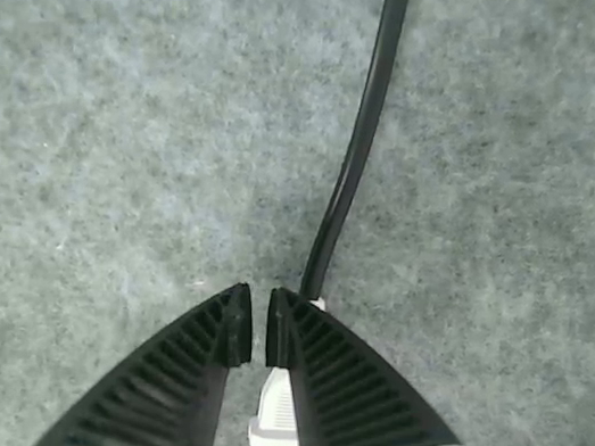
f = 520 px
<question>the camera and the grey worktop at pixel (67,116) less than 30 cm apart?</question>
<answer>Yes</answer>
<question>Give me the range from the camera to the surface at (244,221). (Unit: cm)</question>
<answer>I'd say 13.5 cm.</answer>
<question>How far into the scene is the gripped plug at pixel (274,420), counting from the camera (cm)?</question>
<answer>It's roughly 13.7 cm from the lens.</answer>
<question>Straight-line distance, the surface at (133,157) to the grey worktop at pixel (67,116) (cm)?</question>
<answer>~1.9 cm</answer>
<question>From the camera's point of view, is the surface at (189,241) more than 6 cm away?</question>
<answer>Yes</answer>
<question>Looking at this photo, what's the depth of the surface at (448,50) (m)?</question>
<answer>Somewhere near 0.133 m.</answer>
